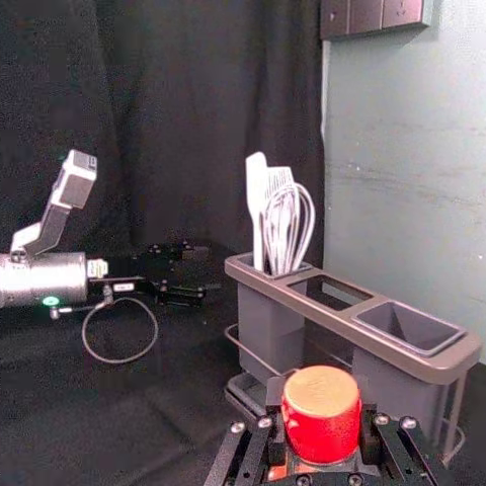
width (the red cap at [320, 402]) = 2.5 centimeters
